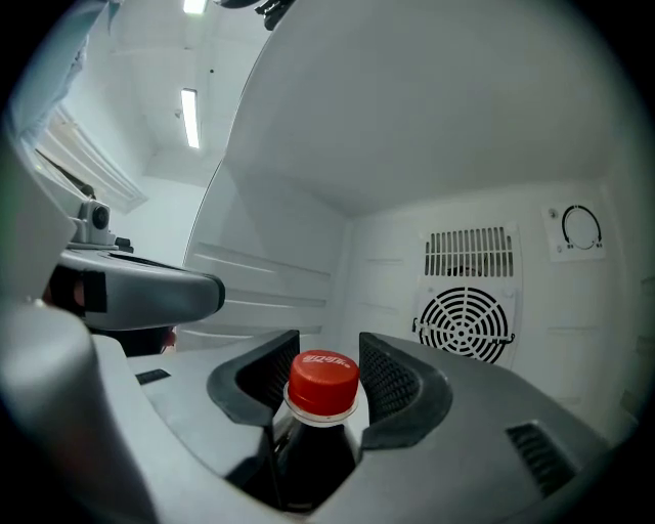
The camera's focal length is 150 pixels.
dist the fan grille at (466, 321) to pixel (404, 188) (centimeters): 15
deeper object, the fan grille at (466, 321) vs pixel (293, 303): pixel (293, 303)
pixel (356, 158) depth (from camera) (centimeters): 13
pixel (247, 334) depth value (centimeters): 16
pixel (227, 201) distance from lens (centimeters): 15
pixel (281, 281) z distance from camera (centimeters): 19
